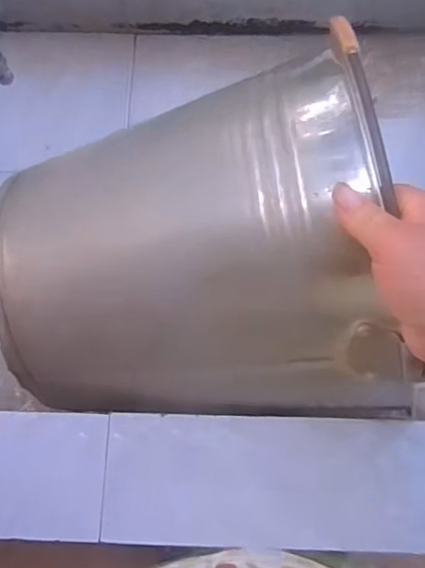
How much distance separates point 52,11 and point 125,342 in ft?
1.732

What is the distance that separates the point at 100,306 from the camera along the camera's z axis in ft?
1.278

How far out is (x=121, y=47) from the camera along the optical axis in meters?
0.731

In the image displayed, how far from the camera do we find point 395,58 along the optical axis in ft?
2.279

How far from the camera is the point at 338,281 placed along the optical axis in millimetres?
329

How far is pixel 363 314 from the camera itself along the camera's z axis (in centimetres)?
33.0

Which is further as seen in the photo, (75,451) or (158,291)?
(75,451)

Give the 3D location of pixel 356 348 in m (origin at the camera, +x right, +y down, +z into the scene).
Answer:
(0.091, 0.040, 0.341)

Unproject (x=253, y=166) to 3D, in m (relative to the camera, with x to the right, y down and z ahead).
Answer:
(0.028, -0.078, 0.350)

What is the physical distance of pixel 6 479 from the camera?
1.376 ft

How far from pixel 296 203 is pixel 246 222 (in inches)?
1.42

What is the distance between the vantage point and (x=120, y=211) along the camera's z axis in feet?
1.259

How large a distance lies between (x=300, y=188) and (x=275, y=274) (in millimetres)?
56

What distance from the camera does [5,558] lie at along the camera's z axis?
1.112 metres

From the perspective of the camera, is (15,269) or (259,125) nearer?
(259,125)

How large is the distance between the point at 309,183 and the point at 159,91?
468 mm

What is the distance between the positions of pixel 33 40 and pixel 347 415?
0.644m

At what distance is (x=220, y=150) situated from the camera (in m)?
0.369

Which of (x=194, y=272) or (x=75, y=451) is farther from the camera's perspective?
(x=75, y=451)

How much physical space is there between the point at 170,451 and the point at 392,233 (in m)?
0.246

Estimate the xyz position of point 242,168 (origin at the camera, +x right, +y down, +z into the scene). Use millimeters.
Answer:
(21, -78, 356)
